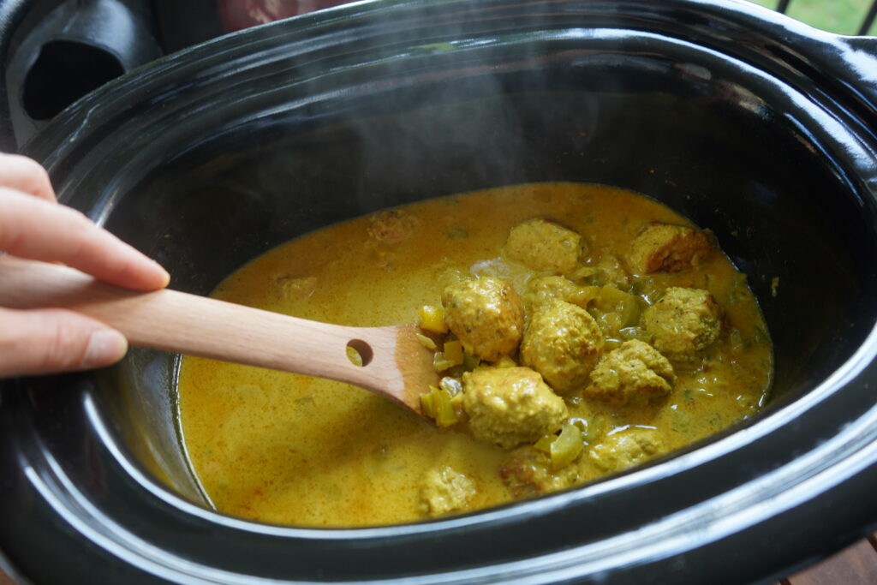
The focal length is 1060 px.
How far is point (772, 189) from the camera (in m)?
0.442
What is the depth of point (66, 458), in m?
0.336
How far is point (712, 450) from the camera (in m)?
0.324
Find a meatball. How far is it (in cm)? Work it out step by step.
Location: (510, 405)
Endpoints: (463, 394), (564, 419)
Apparent size = √((564 - 463)² + (419 - 394)²) = 104 px
True size ≈ 4.0 cm
Depth = focal length × true size / apparent size = 1060 × 4.0 / 104 = 40.8 cm
